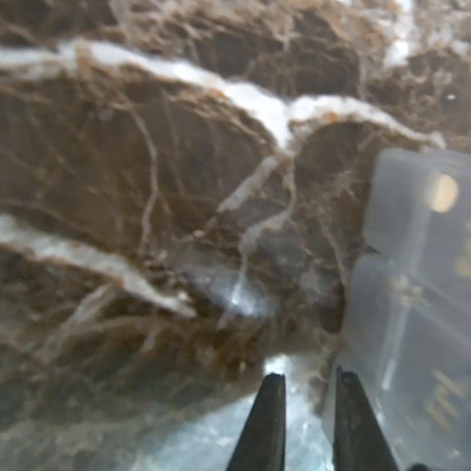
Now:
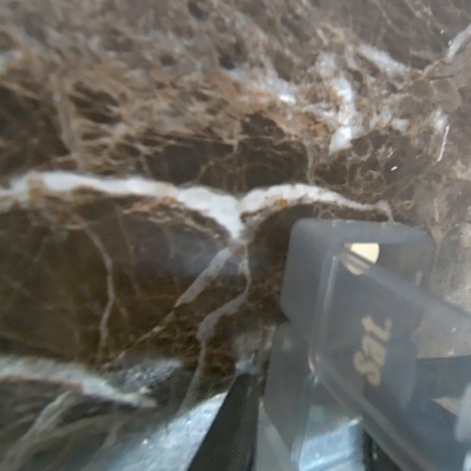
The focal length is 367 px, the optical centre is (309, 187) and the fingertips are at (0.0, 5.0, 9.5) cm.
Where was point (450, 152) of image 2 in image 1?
out of view
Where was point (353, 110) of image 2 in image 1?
[411, 23]
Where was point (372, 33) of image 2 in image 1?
out of view
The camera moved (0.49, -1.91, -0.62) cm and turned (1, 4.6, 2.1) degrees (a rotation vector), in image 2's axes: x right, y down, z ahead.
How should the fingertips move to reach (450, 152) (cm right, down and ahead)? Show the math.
Match in image 1: out of view, so can't triangulate
Depth by eye ≈ 13.5 cm
Right of the camera = (x - centre x) · depth / focal length = (450 - 309) · 13.5 / 367 = 5.2 cm
Down from the camera = (y - centre y) · depth / focal length = (152 - 187) · 13.5 / 367 = -1.3 cm
From the fingertips = (right, down, depth) - fingertips = (5.2, -1.3, 13.5) - (0.0, 5.0, 9.5) = (5.2, -6.3, 4.0) cm
Between the fingers? no
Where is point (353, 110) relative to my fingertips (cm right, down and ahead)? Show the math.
Match in image 1: (411, 23)
Lens distortion: small
With the camera's turn undone = (411, 23) rotated by (-1, -4.6, -2.1) degrees = (373, 30)
Parallax in y = 30 - 110 = -80 px
Pixels from centre = 30 - 187 = -157 px
Depth = (focal length · move down - pixels from centre · move ahead) / parallax = (367 · (-1.91) - (-157) · (-0.62)) / (-80) = (-700.97 - 97.34) / (-80) = -798.31 / (-80) = 10.0 cm
Right of the camera = (x - centre x) · depth / focal length = (353 - 309) · 10.0 / 367 = 1.2 cm
Down from the camera = (y - centre y) · depth / focal length = (110 - 187) · 10.0 / 367 = -2.1 cm
From the fingertips = (right, down, depth) - fingertips = (1.2, -2.1, 10.0) - (0.0, 5.0, 9.5) = (1.2, -7.1, 0.5) cm
Between the fingers? no
